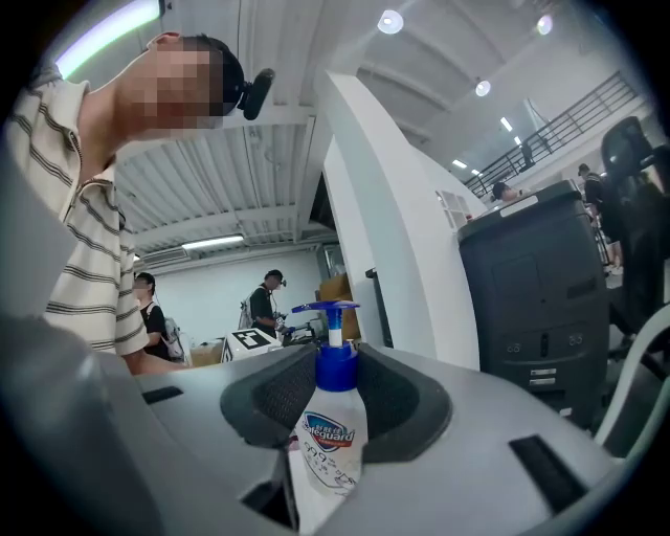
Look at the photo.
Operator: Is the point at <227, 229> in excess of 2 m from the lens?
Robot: Yep
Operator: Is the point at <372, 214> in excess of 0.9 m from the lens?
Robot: Nope
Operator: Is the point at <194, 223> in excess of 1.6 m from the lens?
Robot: Yep
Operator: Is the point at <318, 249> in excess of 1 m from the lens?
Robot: Yep
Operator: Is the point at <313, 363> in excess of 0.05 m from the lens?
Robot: Yep
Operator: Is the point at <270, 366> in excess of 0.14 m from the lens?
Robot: Nope
